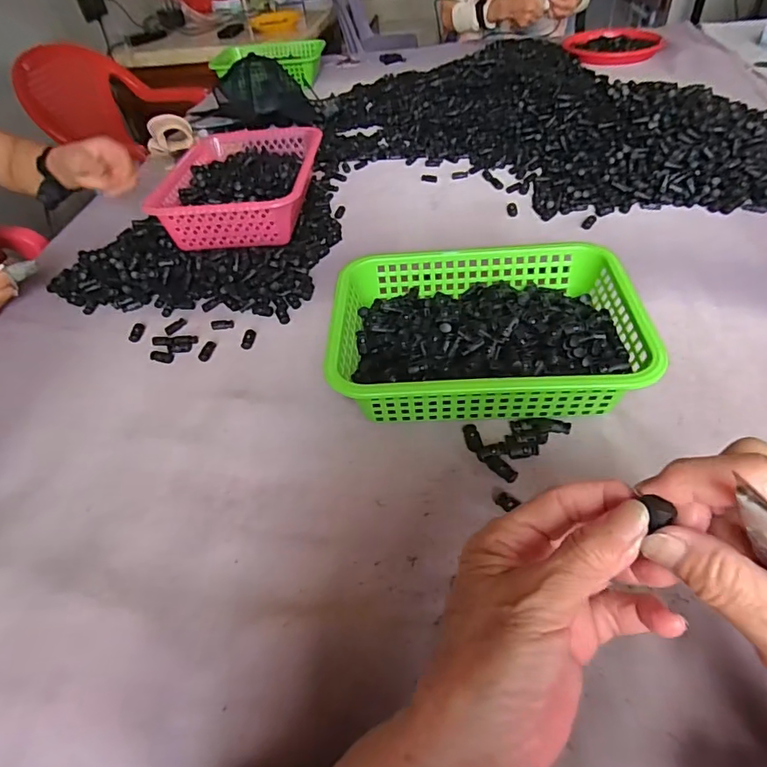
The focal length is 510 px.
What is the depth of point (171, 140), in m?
1.040
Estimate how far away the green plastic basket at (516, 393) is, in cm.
52.7
